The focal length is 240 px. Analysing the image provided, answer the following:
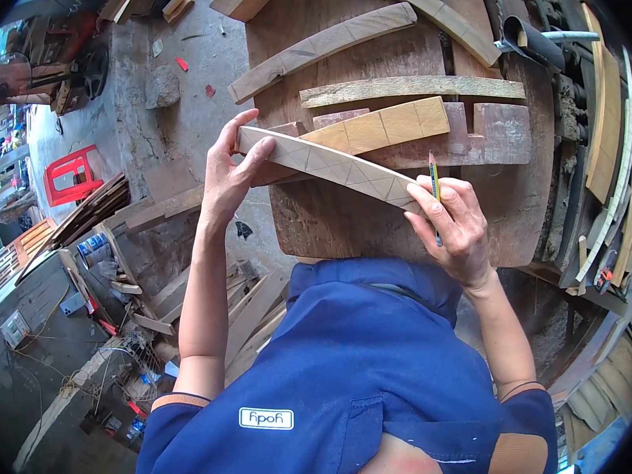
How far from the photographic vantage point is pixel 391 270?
1.076 ft

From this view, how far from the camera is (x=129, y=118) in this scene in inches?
42.95

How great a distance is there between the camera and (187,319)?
0.281 m

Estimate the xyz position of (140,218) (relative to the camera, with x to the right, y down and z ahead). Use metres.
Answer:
(-0.985, -0.107, 1.103)

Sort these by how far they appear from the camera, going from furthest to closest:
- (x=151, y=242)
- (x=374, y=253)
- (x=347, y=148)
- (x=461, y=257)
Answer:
(x=151, y=242) > (x=374, y=253) > (x=347, y=148) > (x=461, y=257)

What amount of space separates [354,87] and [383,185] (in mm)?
134

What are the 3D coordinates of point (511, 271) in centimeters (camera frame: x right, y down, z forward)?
(122.4, 21.0, 114.2)

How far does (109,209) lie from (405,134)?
1546 millimetres

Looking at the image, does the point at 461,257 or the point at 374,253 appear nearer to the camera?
the point at 461,257

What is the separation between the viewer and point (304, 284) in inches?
15.12

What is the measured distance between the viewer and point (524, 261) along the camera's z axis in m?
0.305

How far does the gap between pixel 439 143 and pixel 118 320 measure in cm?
147.3

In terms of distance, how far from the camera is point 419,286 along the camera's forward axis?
0.319m

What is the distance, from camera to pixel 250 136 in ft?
0.916

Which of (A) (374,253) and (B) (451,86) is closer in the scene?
(B) (451,86)

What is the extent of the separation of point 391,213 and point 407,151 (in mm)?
108

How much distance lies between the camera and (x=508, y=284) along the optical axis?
1173mm

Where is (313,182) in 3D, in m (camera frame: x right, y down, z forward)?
(-0.003, -0.083, 0.365)

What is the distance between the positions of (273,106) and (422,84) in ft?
0.703

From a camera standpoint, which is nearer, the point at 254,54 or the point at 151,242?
the point at 254,54

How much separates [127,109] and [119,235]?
83.7 centimetres

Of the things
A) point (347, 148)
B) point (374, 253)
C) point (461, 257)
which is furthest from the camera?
point (374, 253)

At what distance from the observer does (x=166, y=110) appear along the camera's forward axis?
126.7 centimetres
